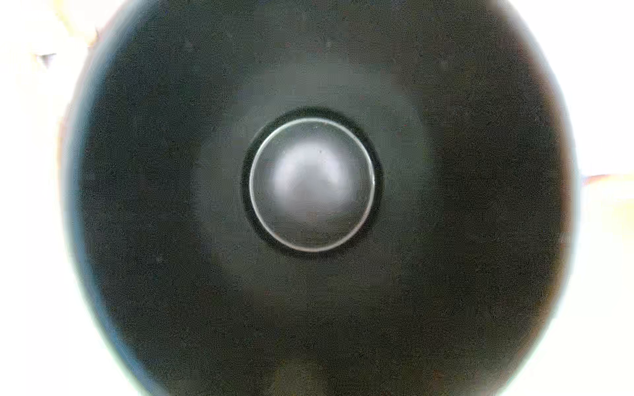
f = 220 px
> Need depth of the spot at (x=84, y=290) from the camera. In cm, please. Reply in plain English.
The distance from the camera to the spot at (x=84, y=290) is 6.4 cm.
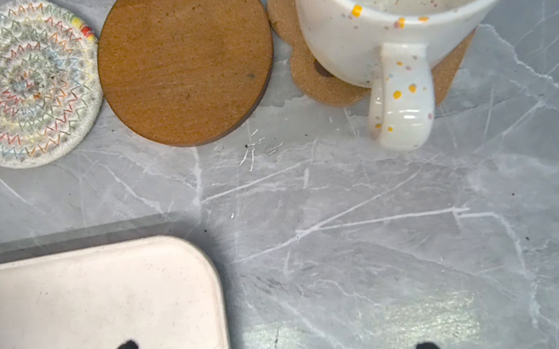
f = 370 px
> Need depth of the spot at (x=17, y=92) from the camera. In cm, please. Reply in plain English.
The distance from the camera to the spot at (x=17, y=92) is 23.7 cm.
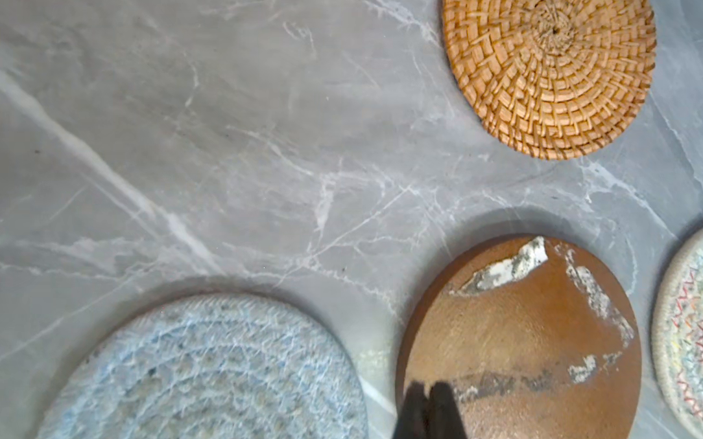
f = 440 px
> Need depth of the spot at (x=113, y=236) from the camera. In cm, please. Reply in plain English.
The distance from the camera to the spot at (x=113, y=236) is 16.3 cm.
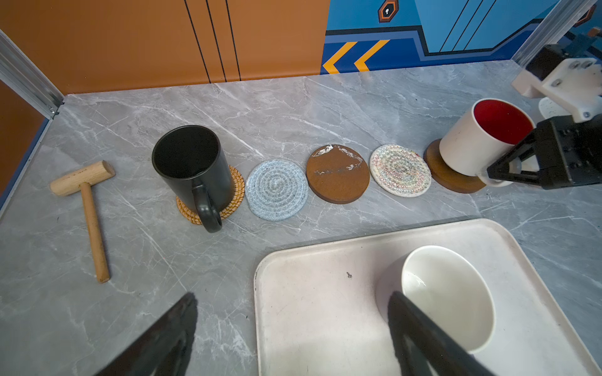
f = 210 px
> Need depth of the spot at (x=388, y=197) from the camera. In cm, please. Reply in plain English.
The distance from the camera to the spot at (x=388, y=197) is 35.4 cm.
